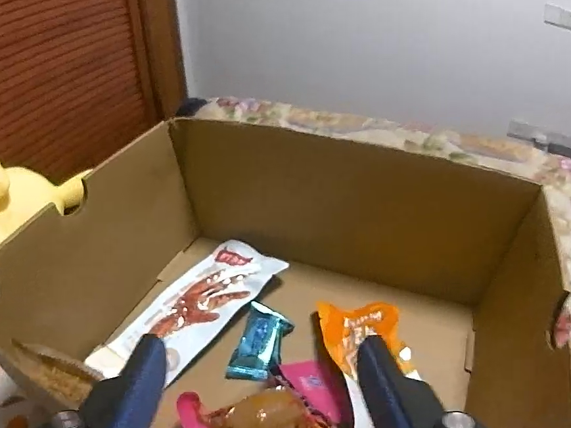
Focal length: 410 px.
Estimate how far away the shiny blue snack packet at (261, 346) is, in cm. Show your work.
Real size ≈ 3.0 cm
Opposite edges: (240, 339), (279, 353)
Size in pixels = √((279 - 240)² + (353 - 339)²) = 41 px
Depth = focal length · real size / size in pixels = 410 · 3.0 / 41 = 30.0 cm
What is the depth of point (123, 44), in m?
1.040
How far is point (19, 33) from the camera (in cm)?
72.0
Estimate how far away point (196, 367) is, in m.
0.281
